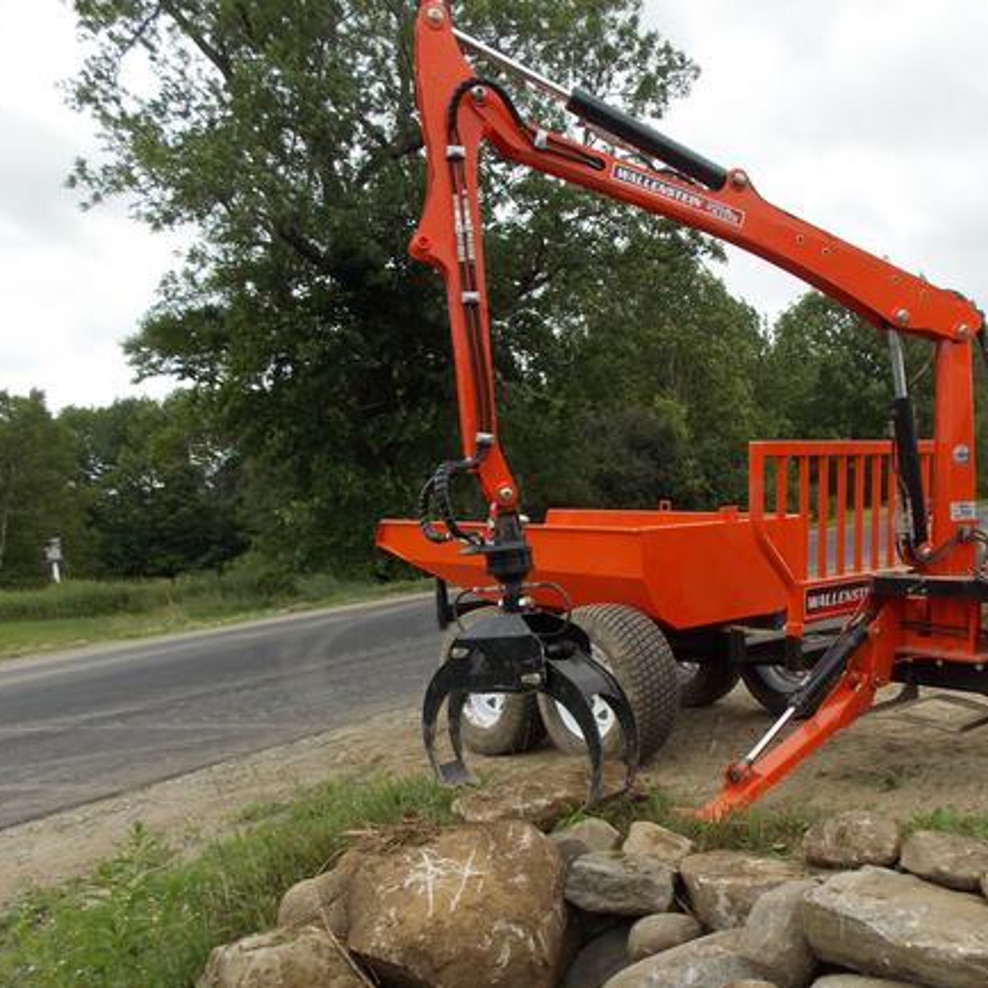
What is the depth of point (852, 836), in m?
3.111
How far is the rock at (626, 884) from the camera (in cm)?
325.8
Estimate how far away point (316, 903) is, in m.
3.256
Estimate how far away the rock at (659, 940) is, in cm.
312.7
